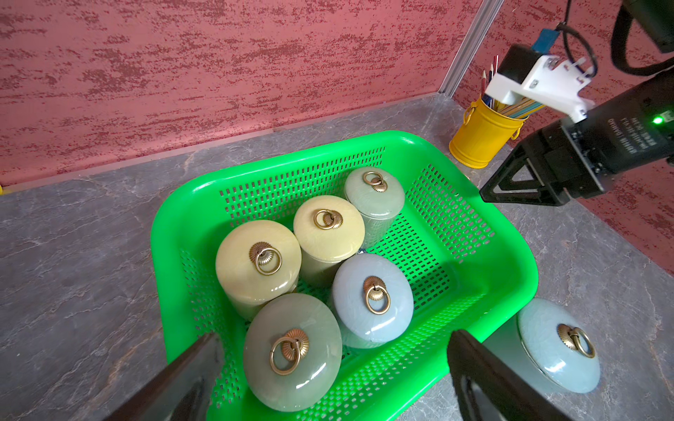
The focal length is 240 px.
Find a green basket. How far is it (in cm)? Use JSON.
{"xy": [511, 262], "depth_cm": 28.1}
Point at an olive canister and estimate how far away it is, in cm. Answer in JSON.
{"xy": [292, 353], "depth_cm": 18.3}
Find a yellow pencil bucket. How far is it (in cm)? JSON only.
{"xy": [481, 139], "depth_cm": 47.2}
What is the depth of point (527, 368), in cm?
23.1
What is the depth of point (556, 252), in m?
0.42
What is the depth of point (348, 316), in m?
0.22
